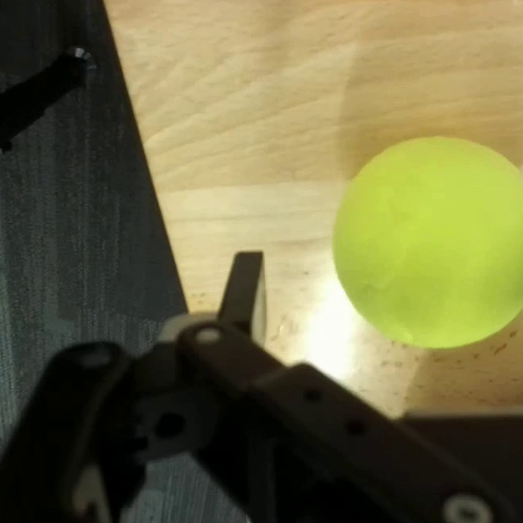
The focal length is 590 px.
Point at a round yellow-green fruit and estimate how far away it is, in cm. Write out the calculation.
Position in the image: (440, 241)
Edge pixels: (408, 344), (469, 141)
Span in pixels = sqrt((469 - 408)^2 + (344 - 141)^2) = 212 px
Real span: about 5.7 cm
Depth = focal length * real span / span in pixels = 590 * 5.7 / 212 = 15.9 cm
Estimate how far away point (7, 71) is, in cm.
100.7
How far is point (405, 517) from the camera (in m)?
0.068
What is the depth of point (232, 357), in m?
0.103
